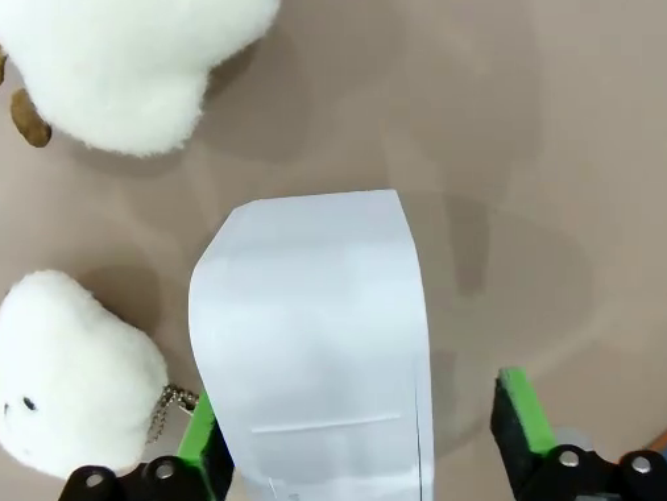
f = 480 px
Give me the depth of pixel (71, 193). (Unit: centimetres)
15 centimetres from the camera.
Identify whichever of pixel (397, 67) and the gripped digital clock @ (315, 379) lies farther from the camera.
Farther: pixel (397, 67)
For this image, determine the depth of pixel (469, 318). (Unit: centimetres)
That's 16 centimetres.
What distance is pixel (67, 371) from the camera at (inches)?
I'd estimate 5 inches.
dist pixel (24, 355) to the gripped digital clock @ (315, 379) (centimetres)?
That's roughly 10 centimetres.
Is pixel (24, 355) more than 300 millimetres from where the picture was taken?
no
